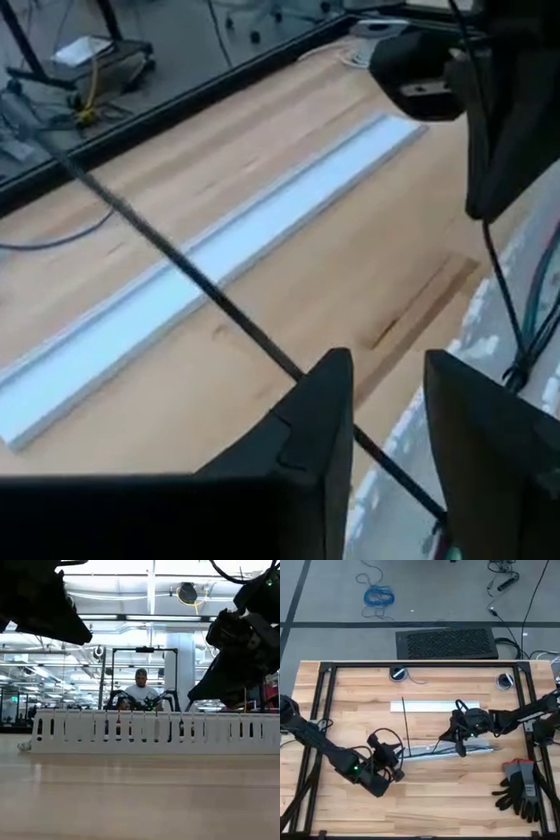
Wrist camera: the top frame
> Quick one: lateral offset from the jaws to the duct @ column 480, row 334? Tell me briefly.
About 6.6 cm right.
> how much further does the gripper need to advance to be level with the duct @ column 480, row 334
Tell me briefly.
Roughly 16.4 cm.
